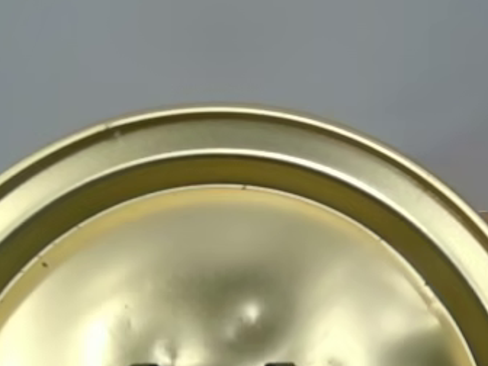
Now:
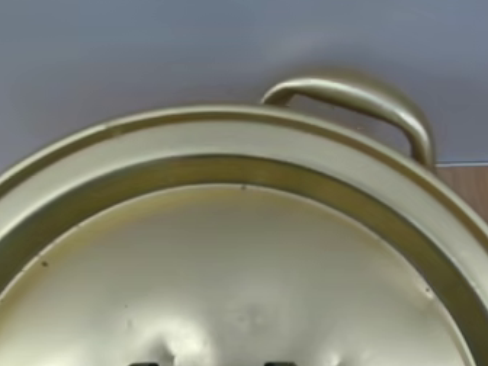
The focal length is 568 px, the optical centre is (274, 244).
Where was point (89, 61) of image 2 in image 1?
hidden
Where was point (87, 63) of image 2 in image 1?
hidden
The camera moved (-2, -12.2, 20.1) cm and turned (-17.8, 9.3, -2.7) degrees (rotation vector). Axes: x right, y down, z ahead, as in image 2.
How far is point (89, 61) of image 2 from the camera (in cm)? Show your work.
In image 1: hidden, so can't triangulate
Depth ≈ 15.9 cm
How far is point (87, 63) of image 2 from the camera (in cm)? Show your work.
In image 1: hidden, so can't triangulate
Depth ≈ 15.9 cm
